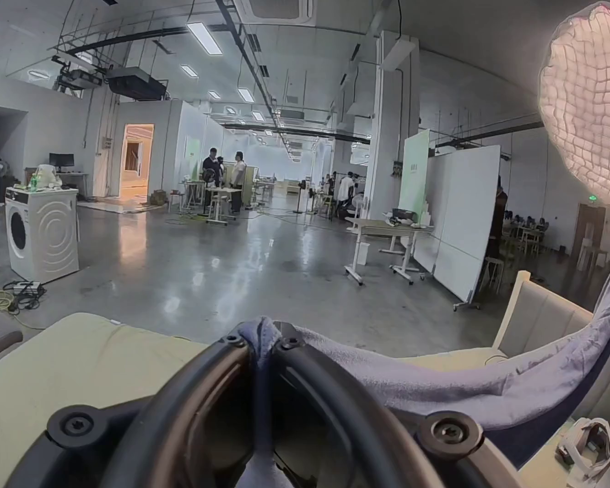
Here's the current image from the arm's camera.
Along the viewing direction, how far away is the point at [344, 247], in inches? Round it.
The depth is 187 in.

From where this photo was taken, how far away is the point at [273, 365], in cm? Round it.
It's 9 cm away.

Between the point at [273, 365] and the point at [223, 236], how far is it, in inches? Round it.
176 in

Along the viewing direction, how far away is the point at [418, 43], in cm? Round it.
It's roughly 478 cm from the lens.

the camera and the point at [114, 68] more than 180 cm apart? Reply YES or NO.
YES

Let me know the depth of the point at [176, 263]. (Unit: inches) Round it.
It's about 114 in away.

